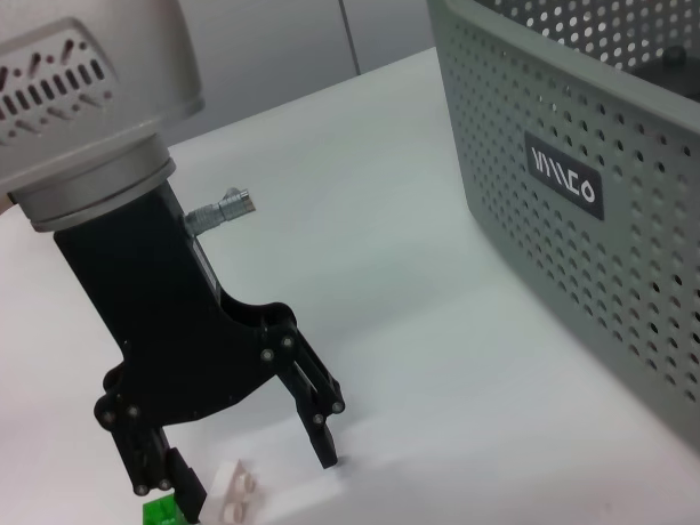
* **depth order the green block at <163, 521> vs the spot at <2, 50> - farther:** the green block at <163, 521>
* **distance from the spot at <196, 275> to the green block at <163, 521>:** 13.8cm
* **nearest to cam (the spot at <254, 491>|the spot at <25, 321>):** the spot at <254, 491>
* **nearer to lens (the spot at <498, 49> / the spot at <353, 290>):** the spot at <498, 49>
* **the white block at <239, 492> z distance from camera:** 32.6cm
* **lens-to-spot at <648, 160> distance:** 23.6cm
